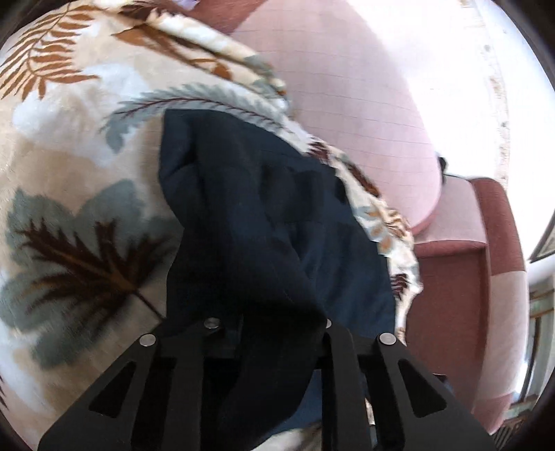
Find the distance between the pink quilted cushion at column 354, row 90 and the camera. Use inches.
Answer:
10.8 in
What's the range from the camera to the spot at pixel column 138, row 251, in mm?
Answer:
135 mm
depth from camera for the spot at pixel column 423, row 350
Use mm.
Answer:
500 mm
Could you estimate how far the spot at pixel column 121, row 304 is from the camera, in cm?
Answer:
11.5 cm
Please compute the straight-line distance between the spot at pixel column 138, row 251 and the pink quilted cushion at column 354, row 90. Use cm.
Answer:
36.5 cm
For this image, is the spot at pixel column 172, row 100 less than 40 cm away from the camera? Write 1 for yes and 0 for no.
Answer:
1
